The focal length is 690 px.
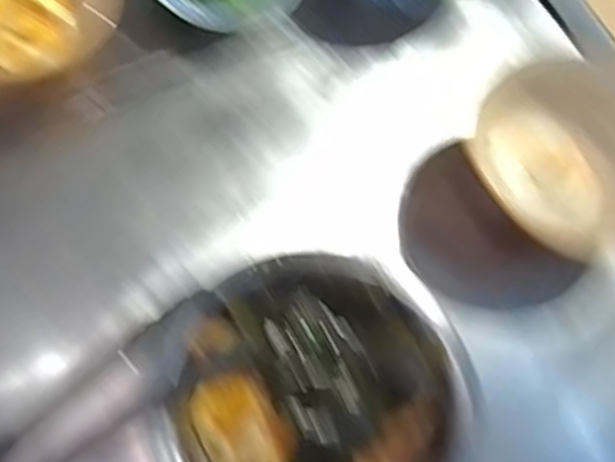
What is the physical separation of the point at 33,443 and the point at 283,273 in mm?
248

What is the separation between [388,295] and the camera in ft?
2.04

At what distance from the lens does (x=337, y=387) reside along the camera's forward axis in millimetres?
594

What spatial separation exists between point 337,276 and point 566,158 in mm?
272

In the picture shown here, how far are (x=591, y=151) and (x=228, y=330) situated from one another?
404mm

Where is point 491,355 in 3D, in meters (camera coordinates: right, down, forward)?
(0.167, 0.115, 0.689)

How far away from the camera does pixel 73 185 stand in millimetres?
671

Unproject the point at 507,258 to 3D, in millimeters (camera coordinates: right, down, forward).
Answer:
(196, 25, 736)

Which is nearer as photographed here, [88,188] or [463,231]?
[88,188]

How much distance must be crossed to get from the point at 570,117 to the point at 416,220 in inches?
7.01

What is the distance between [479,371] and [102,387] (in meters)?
0.36

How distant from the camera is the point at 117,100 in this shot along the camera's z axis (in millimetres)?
682

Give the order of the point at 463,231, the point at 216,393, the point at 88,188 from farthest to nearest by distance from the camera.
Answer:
1. the point at 463,231
2. the point at 88,188
3. the point at 216,393

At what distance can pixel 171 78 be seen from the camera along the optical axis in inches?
27.34

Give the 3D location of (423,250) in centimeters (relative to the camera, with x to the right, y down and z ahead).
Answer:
(11.4, 1.8, 72.9)

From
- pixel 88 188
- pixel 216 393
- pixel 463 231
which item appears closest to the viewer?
pixel 216 393

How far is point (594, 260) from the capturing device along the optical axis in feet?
2.35

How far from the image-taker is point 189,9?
2.296 feet

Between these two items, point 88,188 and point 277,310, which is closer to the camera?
point 277,310

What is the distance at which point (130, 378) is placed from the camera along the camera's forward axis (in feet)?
1.61

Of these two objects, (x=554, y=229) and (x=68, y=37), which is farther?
(x=554, y=229)

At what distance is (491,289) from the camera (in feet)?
2.35

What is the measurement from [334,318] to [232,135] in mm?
232
